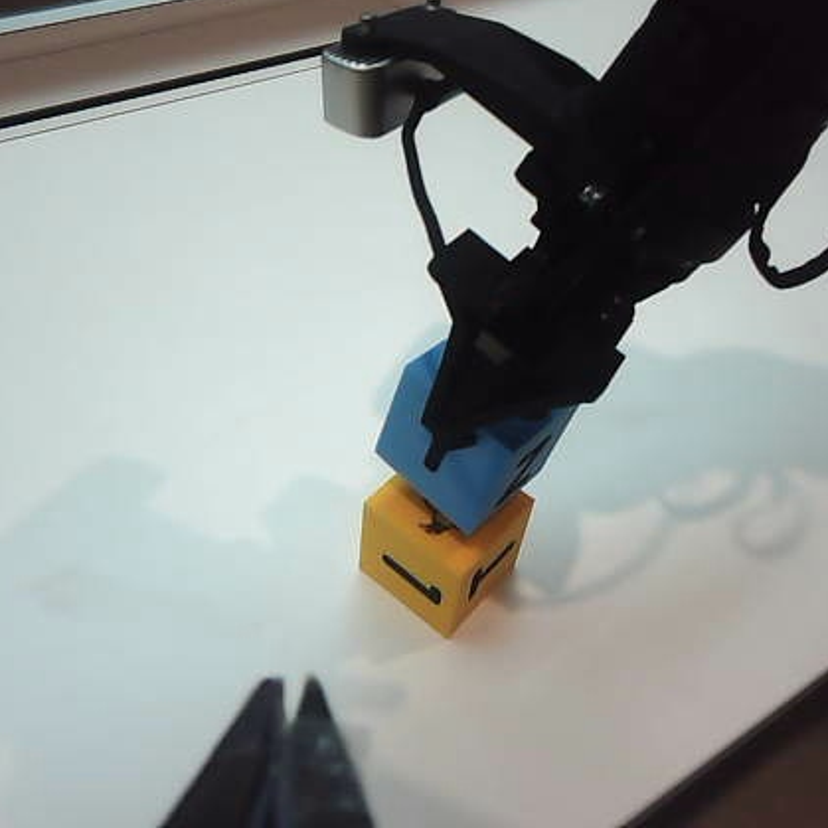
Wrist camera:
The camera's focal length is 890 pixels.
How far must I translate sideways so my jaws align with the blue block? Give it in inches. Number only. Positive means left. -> -1.7
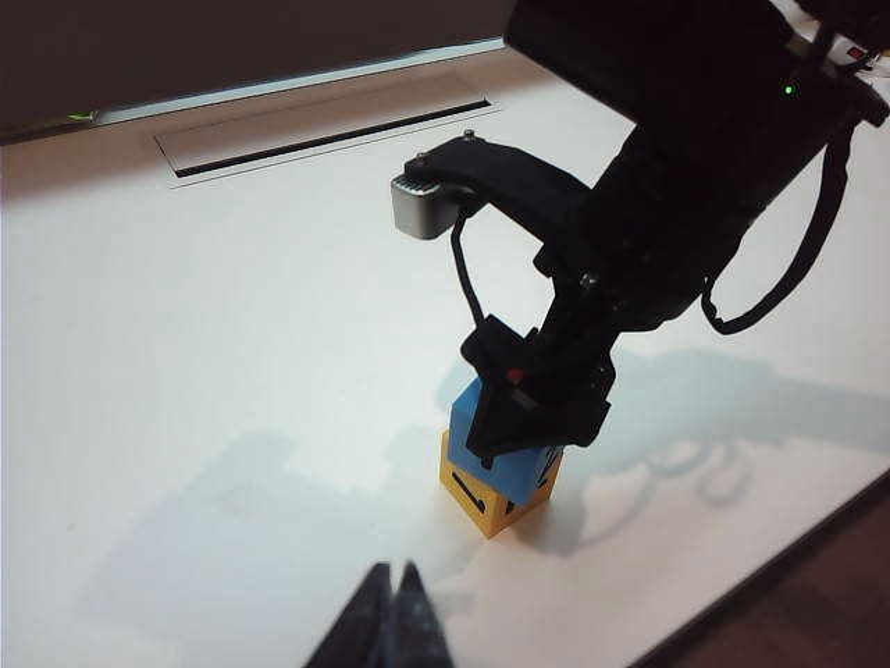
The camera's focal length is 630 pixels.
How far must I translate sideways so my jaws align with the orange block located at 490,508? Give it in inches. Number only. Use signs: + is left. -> -1.0
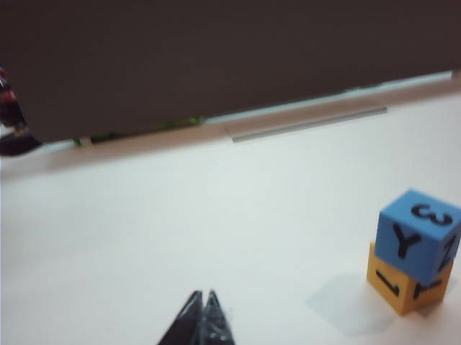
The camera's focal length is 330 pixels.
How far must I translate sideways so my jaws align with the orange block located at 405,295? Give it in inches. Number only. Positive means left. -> -6.3
